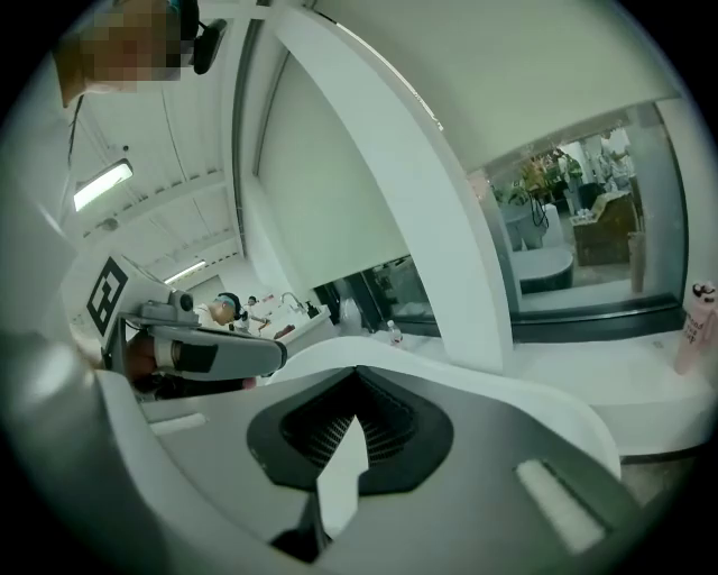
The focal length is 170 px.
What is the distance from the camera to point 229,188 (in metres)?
1.886

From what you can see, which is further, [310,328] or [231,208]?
[231,208]

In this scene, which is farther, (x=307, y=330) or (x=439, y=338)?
(x=307, y=330)

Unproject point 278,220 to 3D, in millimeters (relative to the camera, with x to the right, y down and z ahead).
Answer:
(-935, -761, 1810)

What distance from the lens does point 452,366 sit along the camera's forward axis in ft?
1.790

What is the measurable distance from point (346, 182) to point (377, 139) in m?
0.414

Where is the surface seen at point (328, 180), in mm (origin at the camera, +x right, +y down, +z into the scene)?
(-174, -607, 877)

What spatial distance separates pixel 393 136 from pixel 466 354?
2.357 ft

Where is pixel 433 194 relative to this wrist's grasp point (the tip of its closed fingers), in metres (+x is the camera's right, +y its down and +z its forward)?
(0.197, -0.282, 0.271)

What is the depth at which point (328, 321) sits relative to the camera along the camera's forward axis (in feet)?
4.260

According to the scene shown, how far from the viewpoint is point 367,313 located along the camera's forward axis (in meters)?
1.374

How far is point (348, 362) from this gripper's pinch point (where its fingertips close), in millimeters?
965

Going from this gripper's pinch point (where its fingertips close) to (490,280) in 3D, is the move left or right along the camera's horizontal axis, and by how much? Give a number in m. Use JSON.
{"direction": "right", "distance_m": 0.356}

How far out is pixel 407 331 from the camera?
3.825ft

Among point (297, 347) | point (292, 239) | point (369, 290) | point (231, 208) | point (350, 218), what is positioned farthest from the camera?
point (231, 208)

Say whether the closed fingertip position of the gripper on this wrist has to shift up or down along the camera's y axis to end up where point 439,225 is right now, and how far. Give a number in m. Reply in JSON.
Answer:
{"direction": "up", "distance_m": 0.212}

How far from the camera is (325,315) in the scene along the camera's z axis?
1.270m

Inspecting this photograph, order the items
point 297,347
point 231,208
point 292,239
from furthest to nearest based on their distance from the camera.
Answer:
point 231,208
point 292,239
point 297,347

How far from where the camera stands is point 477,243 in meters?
0.355

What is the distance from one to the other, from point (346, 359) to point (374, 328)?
0.464 metres

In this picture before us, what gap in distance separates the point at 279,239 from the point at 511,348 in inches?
86.21

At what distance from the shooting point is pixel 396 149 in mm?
383

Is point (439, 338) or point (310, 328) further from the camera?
point (310, 328)

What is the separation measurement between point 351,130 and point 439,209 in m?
0.393

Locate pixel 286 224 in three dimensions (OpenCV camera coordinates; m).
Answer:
(-0.757, -0.647, 1.649)

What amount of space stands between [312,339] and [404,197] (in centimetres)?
112.0

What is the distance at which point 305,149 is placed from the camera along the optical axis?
88.8 centimetres
